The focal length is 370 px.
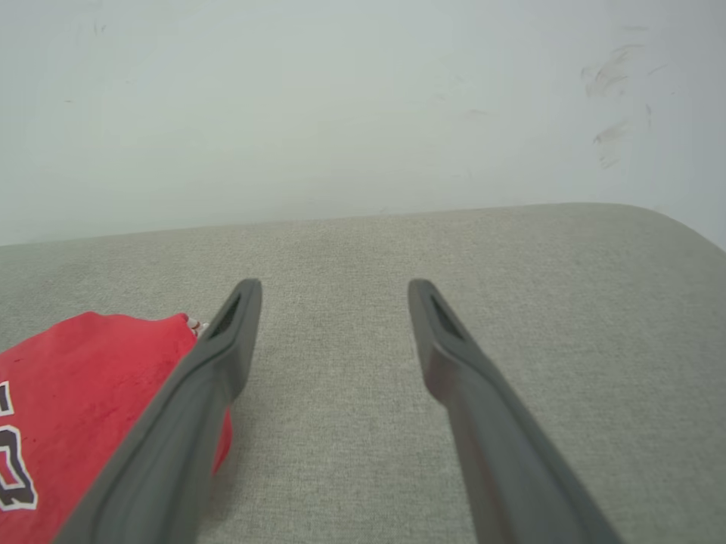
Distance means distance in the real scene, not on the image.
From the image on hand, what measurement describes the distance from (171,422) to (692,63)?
758mm

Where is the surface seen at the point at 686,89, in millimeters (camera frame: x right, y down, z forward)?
(471, -266, 551)

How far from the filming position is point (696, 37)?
0.512 metres

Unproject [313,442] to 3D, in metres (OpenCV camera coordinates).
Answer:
(-0.030, 0.102, 0.219)

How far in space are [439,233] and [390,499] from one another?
0.275 meters

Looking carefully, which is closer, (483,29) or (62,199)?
(483,29)

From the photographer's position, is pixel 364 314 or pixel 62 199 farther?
pixel 62 199

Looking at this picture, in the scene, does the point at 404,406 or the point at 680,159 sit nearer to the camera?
the point at 404,406

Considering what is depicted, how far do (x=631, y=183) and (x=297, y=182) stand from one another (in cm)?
55.5

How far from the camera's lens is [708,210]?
658 mm

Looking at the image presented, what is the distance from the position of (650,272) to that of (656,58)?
390 millimetres

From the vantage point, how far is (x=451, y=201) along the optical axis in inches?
25.64

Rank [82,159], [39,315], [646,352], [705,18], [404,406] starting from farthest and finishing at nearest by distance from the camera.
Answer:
[82,159]
[705,18]
[39,315]
[646,352]
[404,406]

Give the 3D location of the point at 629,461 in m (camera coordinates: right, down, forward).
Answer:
(0.144, 0.103, 0.208)

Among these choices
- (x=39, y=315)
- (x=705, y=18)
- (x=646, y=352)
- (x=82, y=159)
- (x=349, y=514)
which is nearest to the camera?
(x=349, y=514)

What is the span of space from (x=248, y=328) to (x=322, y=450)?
0.516 feet

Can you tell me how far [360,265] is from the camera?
360mm

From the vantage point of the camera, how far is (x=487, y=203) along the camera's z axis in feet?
2.142

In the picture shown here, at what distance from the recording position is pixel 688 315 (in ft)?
0.962

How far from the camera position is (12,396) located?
0.540 ft

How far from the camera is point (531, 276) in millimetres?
336

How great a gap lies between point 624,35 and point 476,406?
25.74 inches

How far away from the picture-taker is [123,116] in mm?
567
